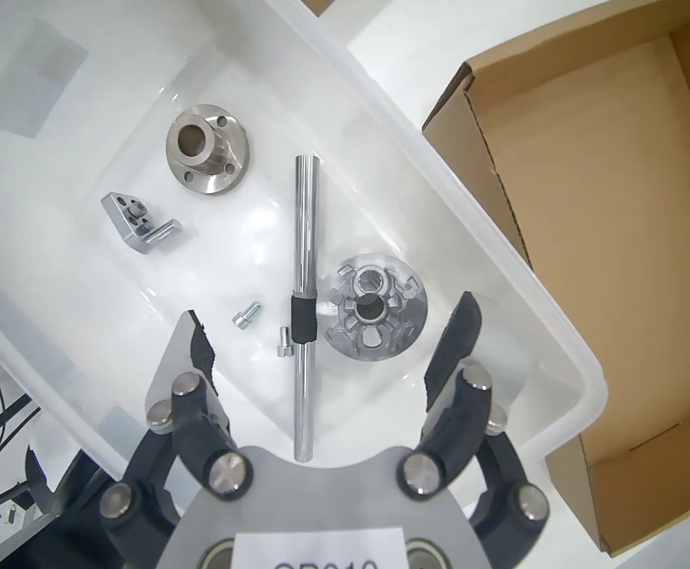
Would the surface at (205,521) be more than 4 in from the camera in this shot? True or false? false
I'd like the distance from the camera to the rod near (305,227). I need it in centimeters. 17.9 cm
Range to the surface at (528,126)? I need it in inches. 6.5 in
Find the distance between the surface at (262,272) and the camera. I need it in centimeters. 20.0 cm
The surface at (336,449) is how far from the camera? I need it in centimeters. 22.5 cm
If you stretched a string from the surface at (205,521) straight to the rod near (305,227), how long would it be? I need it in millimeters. 155 mm
